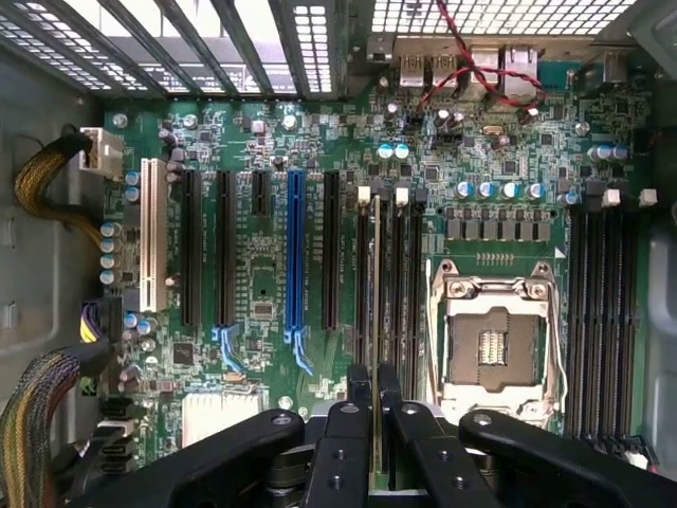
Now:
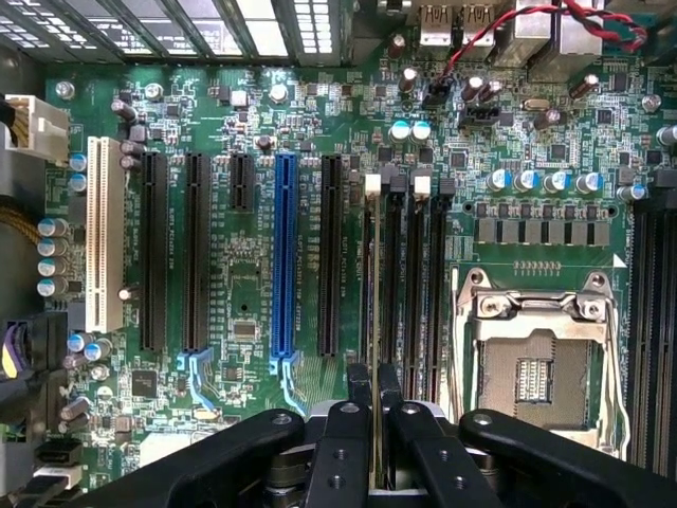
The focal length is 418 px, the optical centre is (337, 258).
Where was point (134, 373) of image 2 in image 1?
[175, 345]
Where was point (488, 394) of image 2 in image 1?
[456, 359]
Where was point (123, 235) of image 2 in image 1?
[166, 235]
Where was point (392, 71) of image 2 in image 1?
[379, 104]
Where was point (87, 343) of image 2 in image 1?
[139, 321]
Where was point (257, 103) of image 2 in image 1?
[272, 130]
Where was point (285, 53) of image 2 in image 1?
[294, 91]
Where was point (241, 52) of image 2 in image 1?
[260, 90]
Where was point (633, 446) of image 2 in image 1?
[570, 398]
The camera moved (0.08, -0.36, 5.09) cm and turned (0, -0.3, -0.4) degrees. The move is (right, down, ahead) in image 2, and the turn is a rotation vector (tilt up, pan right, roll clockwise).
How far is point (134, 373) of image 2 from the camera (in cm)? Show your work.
Same point in image 1: (175, 345)
Lens distortion: small
Corrected for the turn = (175, 345) rotated by (0, 0.3, 0.4) degrees = (177, 344)
Shift in x = 177 − 134 = 43 px
Pixels from centre = 177 − 337 = -160 px
Depth = (focal length × move right − pixels from centre × move ahead) ÷ shift = (418 × 0.08 − (-160) × 5.09) ÷ 43 = (33.44 − (-814.4)) ÷ 43 = 847.84 ÷ 43 = 19.7 cm
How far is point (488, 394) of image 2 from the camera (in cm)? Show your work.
Same point in image 1: (456, 359)
Lens distortion: small
Corrected for the turn = (456, 359) rotated by (0, 0.3, 0.4) degrees = (458, 360)
Shift in y = 360 − 394 = -34 px
Pixels from centre = 360 − 258 = 102 px
Depth = (focal length × move down − pixels from centre × move ahead) ÷ shift = (418 × (-0.36) − 102 × 5.09) ÷ (-34) = (-150.48 − 519.18) ÷ (-34) = -669.66 ÷ (-34) = 19.7 cm
